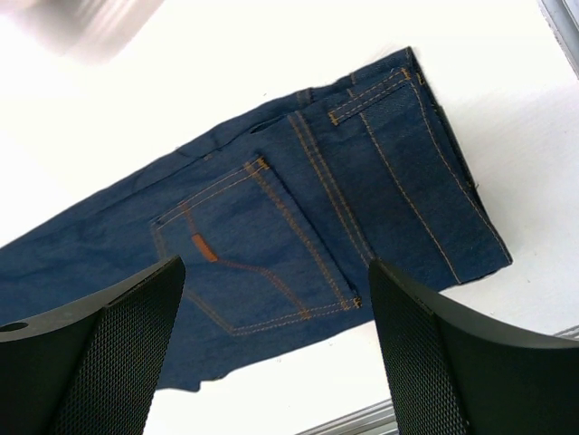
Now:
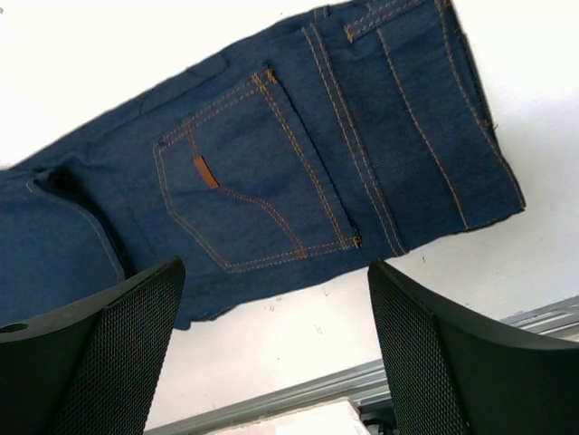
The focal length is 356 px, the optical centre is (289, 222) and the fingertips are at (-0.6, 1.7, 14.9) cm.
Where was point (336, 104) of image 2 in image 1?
[328, 185]
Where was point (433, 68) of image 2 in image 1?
[415, 141]
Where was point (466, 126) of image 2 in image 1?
[451, 192]
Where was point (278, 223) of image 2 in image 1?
[279, 288]
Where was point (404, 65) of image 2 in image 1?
[388, 141]
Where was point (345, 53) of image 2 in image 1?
[331, 136]
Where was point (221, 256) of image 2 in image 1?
[225, 321]
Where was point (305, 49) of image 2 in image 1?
[293, 138]
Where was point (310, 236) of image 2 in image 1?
[312, 298]
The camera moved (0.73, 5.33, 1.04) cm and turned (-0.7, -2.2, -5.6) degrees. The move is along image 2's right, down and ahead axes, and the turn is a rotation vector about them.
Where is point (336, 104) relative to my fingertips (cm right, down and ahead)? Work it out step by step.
In image 1: (328, 185)
Lens distortion: small
Without the rotation = (328, 185) rotated by (0.7, 2.2, 5.6) degrees = (346, 185)
Disparity in y = 185 − 104 = 81 px
Pixels from centre = 185 − 222 = -37 px
Depth = (focal length × move down − pixels from centre × move ahead) ÷ disparity = (356 × 5.33 − (-37) × 1.04) ÷ 81 = (1897.48 − (-38.48)) ÷ 81 = 1935.96 ÷ 81 = 23.9 cm
Right of the camera = (x − centre x) × depth ÷ focal length = (336 − 289) × 23.9 ÷ 356 = 3.2 cm
Down from the camera = (y − centre y) × depth ÷ focal length = (104 − 222) × 23.9 ÷ 356 = -7.9 cm
From the fingertips = (right, down, depth) − fingertips = (3.2, -7.9, 23.9) − (-0.6, 1.7, 14.9) = (3.8, -9.6, 9.0) cm
Is that point where the fingertips would close? no
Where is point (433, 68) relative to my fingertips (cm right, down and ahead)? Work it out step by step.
In image 1: (415, 141)
Lens distortion: small
Without the rotation = (415, 141) rotated by (0.7, 2.2, 5.6) degrees = (439, 149)
Disparity in y = 149 − 68 = 81 px
Pixels from centre = 149 − 222 = -73 px
Depth = (focal length × move down − pixels from centre × move ahead) ÷ disparity = (356 × 5.33 − (-73) × 1.04) ÷ 81 = (1897.48 − (-75.92)) ÷ 81 = 1973.4 ÷ 81 = 24.4 cm
Right of the camera ≈ 10.0 cm
Down from the camera ≈ -10.7 cm
From the fingertips = (right, down, depth) − fingertips = (10.0, -10.7, 24.4) − (-0.6, 1.7, 14.9) = (10.6, -12.4, 9.5) cm
Is that point where the fingertips would close? no
